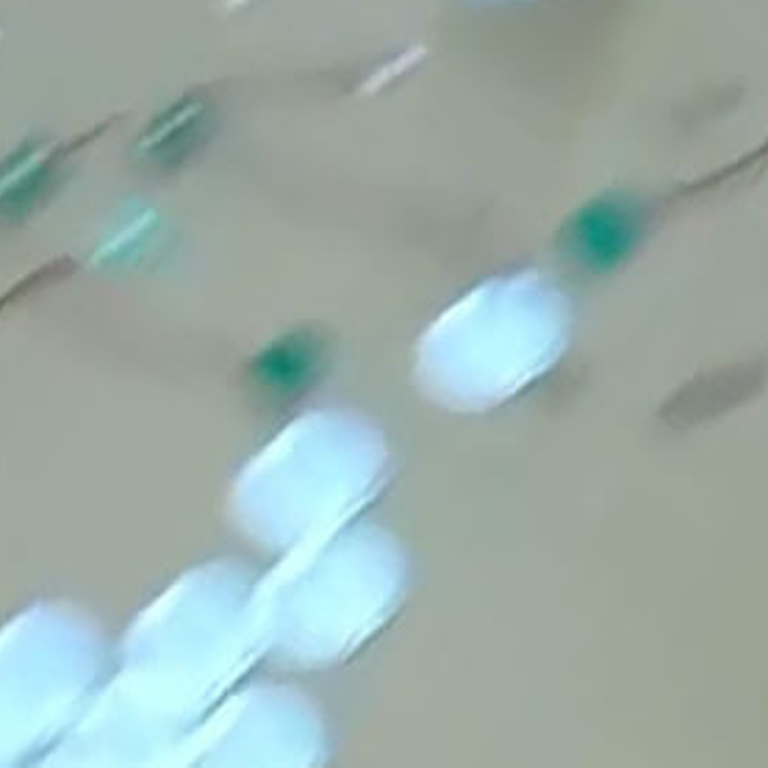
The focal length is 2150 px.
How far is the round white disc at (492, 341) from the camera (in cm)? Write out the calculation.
Endpoints: (425, 395), (562, 289)
True size ≈ 3.5 cm
Size in pixels = √((562 − 425)² + (395 − 289)²) = 173 px
Depth = focal length × true size / size in pixels = 2150 × 3.5 / 173 = 43.5 cm
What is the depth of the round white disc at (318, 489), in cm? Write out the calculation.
Endpoints: (243, 535), (374, 426)
True size ≈ 3.4 cm
Size in pixels = √((374 − 243)² + (535 − 426)²) = 170 px
Depth = focal length × true size / size in pixels = 2150 × 3.4 / 170 = 43.0 cm
